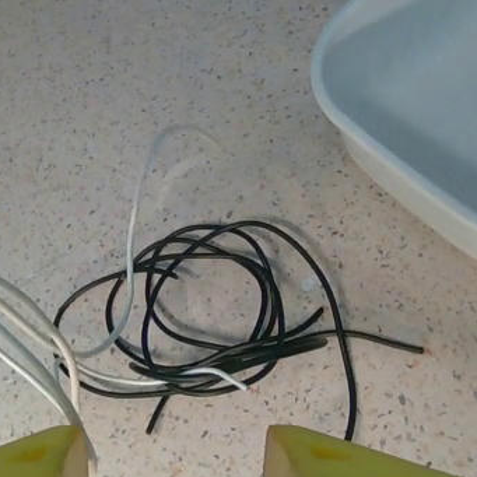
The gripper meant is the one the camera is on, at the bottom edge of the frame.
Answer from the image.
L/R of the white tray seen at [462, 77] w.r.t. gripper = Right.
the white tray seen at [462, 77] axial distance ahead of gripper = 24 cm.
